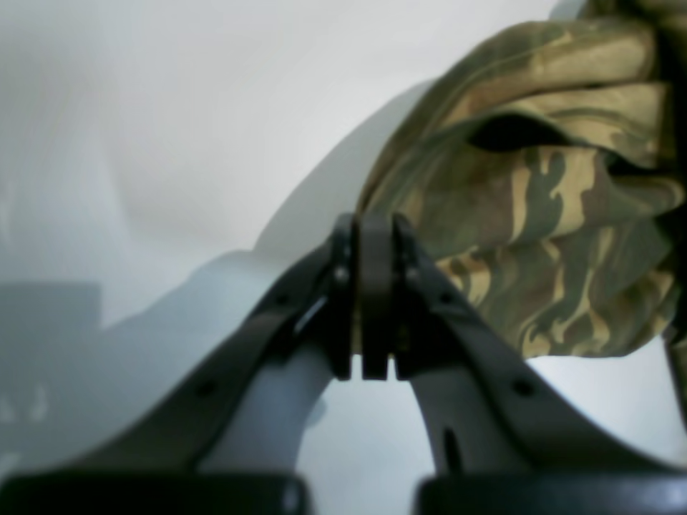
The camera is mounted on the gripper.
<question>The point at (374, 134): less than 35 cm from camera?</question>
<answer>Yes.</answer>
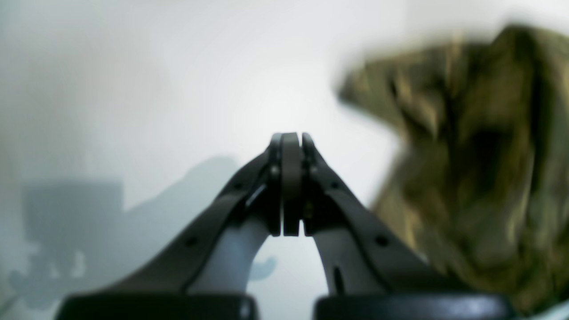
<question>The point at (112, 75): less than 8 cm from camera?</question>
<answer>No.</answer>
